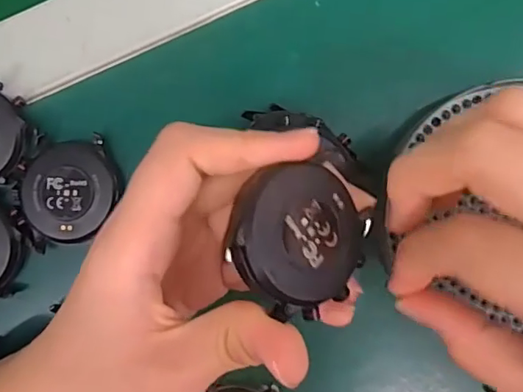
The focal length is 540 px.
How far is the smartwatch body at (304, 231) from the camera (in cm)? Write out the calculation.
Edges: (284, 162), (284, 321)
Actual size ~ 4.9 cm
Size in pixels = 321 - 162 = 159 px
Distance from the camera = focal length * actual size / size in pixels = 540 * 4.9 / 159 = 16.6 cm
